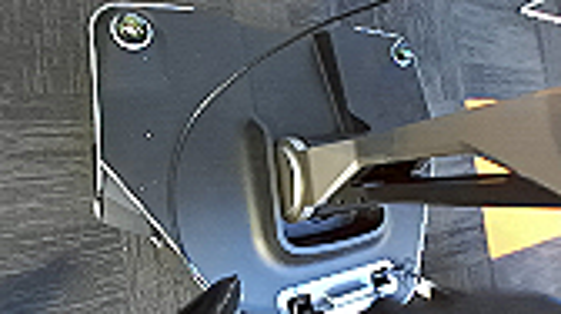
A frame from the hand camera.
How far from the camera would you say point (141, 168) is? -> 0.394 metres.
Length of the straight line joining point (252, 135) and point (449, 265)? -> 0.881 metres.
What's farther from the viewpoint: point (252, 135) or point (338, 125)? -> Point (338, 125).
Tell me if point (322, 38) is nearer to the camera than 0.5 metres. (yes/no) -> No.
What's the distance to point (198, 205) from the camera position? -> 0.413 metres.
Can you tell if point (449, 265) is closer to the camera than point (155, 98)? (yes/no) -> No.
